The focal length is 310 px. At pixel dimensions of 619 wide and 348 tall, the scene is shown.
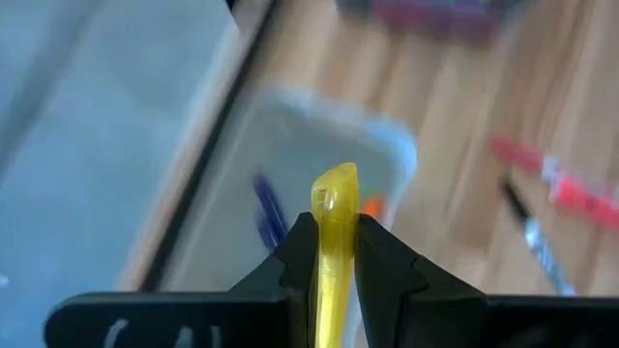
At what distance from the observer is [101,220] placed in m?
0.346

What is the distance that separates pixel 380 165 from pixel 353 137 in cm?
3.9

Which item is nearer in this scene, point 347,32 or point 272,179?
point 272,179

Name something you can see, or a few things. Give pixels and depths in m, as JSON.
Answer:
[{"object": "yellow marker", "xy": [335, 193], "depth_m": 0.092}]

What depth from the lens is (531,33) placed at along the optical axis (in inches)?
12.55

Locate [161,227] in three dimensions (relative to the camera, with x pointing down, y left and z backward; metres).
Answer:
(0.049, 0.147, -0.303)

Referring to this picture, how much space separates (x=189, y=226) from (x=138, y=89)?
18.7cm

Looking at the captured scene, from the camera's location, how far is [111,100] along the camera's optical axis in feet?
1.223

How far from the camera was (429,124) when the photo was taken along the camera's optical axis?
1.020 feet

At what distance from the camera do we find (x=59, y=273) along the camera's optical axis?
1.123 feet

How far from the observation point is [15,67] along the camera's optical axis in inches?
15.11

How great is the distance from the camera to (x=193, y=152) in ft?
1.023

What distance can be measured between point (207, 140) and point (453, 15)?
27.4 cm

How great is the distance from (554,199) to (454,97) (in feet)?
0.434

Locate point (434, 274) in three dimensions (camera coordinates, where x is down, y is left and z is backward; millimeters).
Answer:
(21, -26, -66)

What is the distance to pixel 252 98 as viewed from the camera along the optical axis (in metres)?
0.337

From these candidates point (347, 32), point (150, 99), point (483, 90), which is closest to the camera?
point (483, 90)

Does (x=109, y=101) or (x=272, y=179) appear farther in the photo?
(x=109, y=101)
